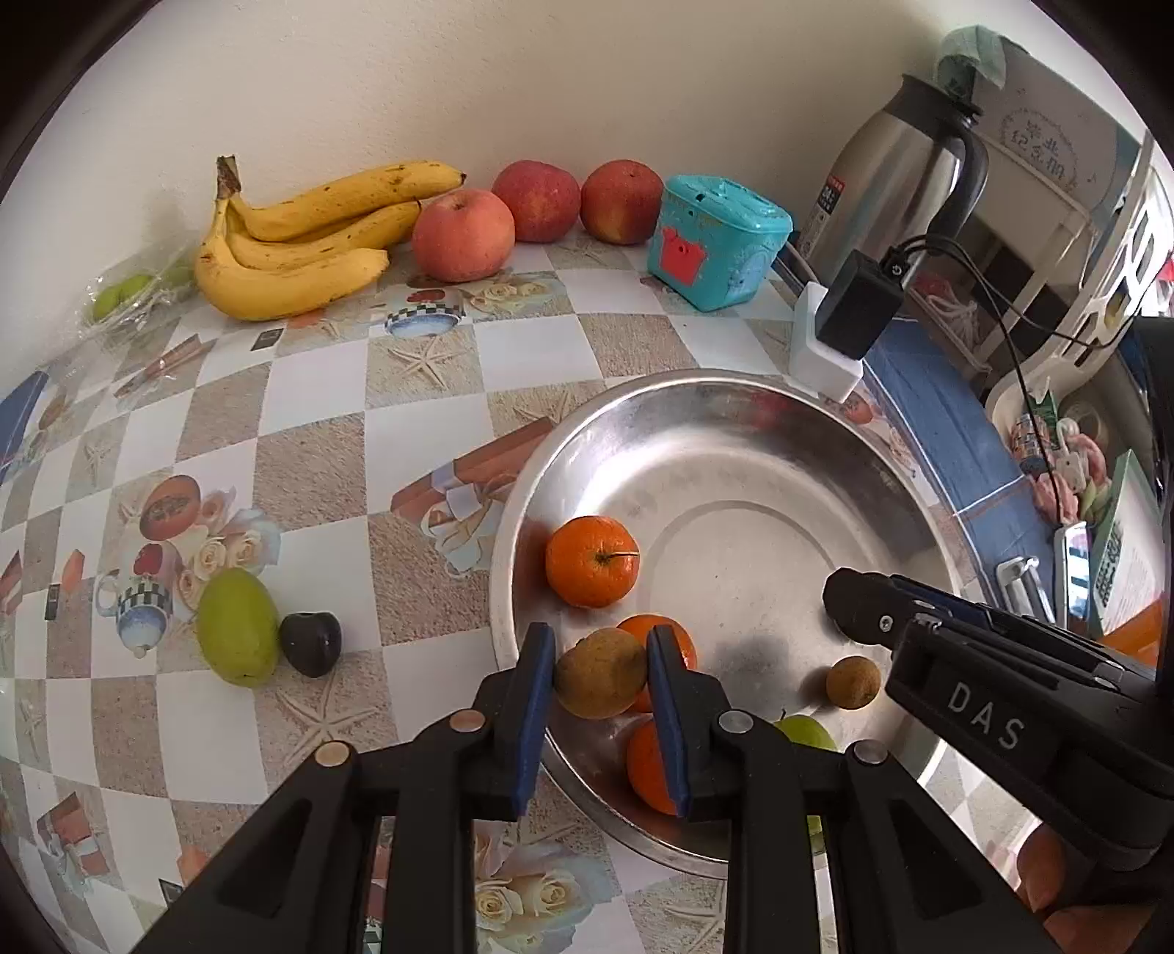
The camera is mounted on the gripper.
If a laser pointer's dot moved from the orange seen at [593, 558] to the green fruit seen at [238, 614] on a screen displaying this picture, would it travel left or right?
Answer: Left.
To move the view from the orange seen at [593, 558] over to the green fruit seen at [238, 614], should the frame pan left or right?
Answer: Left.
